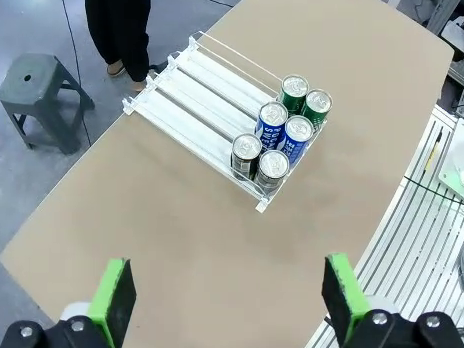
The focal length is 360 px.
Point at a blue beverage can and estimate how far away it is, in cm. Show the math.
Pixel: (273, 113)
Edge pixels: (257, 121), (283, 130)
Size in pixels = √((283 - 257)² + (130 - 121)²) = 28 px
Real size ≈ 4.8 cm
Distance = focal length · real size / size in pixels = 360 · 4.8 / 28 = 61.7 cm
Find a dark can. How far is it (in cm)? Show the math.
Pixel: (246, 145)
Edge pixels: (232, 152), (258, 158)
Size in pixels = √((258 - 232)² + (158 - 152)²) = 27 px
Real size ≈ 4.5 cm
Distance = focal length · real size / size in pixels = 360 · 4.5 / 27 = 60.0 cm
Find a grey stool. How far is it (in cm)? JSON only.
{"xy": [35, 78], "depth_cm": 135.9}
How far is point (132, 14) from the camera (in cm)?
132.4
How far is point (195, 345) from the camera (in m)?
0.597
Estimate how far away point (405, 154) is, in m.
0.774
